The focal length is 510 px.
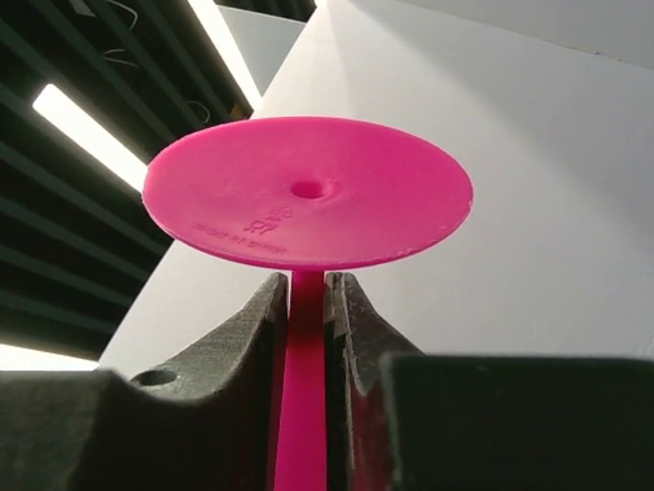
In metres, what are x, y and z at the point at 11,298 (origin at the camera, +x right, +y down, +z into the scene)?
(-1.290, 0.216, 2.095)

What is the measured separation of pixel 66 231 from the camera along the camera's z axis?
7.366 ft

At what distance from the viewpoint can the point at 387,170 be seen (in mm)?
135

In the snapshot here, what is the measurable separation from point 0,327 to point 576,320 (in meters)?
2.25

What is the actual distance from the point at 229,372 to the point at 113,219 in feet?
8.47

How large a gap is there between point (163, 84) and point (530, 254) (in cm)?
217.8

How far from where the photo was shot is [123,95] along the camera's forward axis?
220.8cm

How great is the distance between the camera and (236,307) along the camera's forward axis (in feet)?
2.25

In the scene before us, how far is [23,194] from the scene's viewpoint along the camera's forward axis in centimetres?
201.9

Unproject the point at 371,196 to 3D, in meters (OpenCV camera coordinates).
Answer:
(0.011, -0.012, 0.125)

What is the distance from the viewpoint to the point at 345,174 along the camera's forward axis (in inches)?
5.21

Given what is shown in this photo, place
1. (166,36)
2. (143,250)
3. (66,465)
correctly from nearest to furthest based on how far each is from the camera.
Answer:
(66,465) < (166,36) < (143,250)

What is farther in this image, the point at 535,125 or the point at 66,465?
the point at 535,125

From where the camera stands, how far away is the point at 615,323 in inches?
22.88

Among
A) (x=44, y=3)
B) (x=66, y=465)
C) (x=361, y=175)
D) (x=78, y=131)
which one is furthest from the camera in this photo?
(x=78, y=131)

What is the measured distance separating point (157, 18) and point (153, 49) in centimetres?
17.2

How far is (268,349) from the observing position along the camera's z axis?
0.09 metres

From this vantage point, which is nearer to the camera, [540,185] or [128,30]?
[540,185]

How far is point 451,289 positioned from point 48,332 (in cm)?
228.1

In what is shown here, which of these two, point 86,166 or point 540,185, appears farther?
point 86,166

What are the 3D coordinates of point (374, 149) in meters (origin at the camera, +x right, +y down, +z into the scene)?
(0.014, -0.027, 0.143)

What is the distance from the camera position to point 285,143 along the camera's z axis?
14.3 centimetres

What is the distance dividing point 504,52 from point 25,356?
7.285 feet
